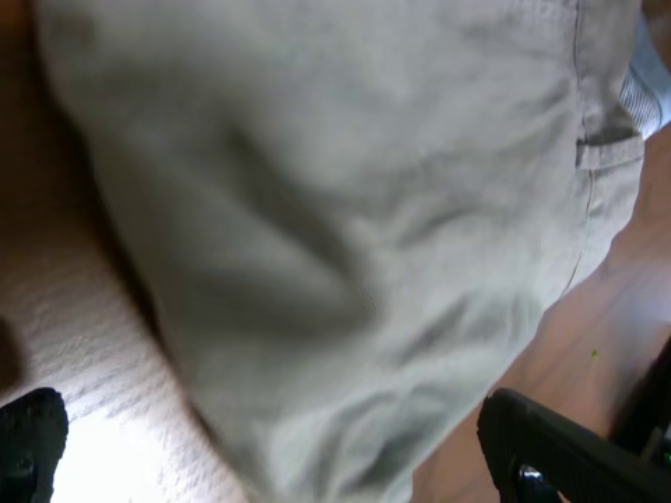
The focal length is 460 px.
**How far apart are the fingertips and the cloth located at x=366, y=154 (inches)? Reply in plain English.**
The straight-line distance between the gripper tips and the cloth located at x=366, y=154 is 2.8 inches.

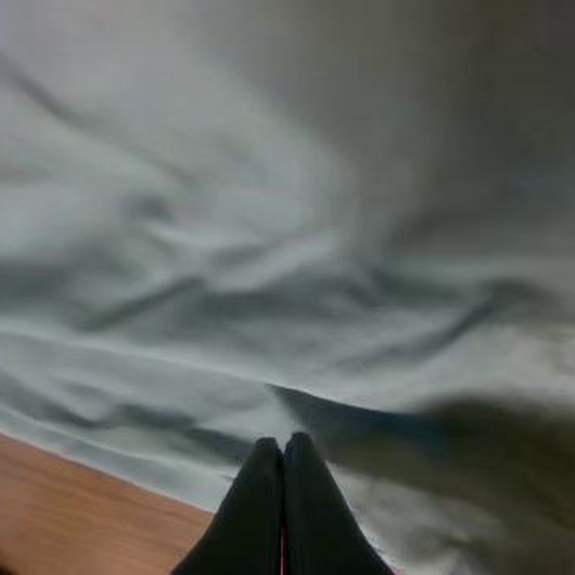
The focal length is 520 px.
**How far apart are the fingertips and the cloth located at x=251, y=221 (inches)? Reply in plain English.**
The straight-line distance between the gripper tips and the cloth located at x=251, y=221 is 2.7 inches.

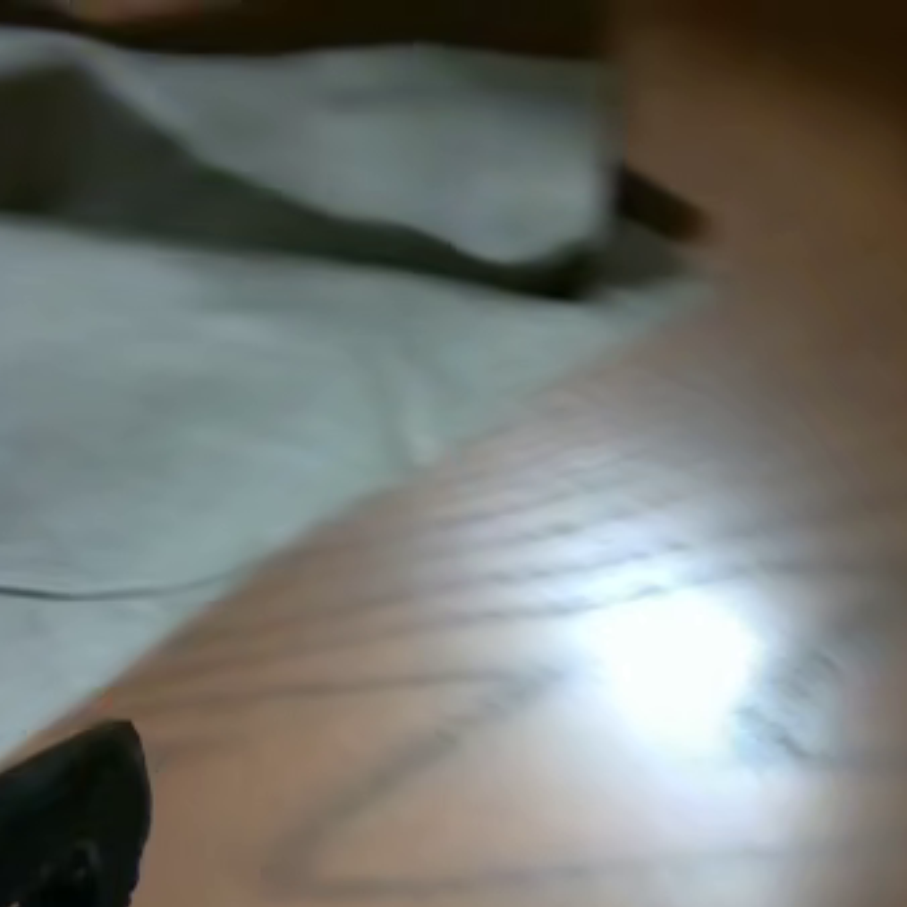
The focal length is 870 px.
**How far apart are the fingertips and the cloth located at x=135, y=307 (inches)? Reply in plain English.**
The straight-line distance between the gripper tips and the cloth is 5.9 inches.

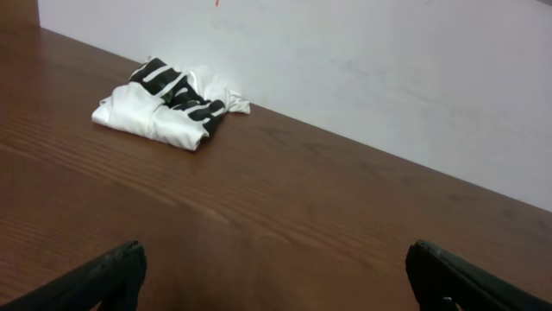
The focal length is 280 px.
**How far apart are the fingertips and the cloth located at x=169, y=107 (inches)? Reply in plain English.**
The straight-line distance between the gripper tips and the cloth is 15.0 inches.

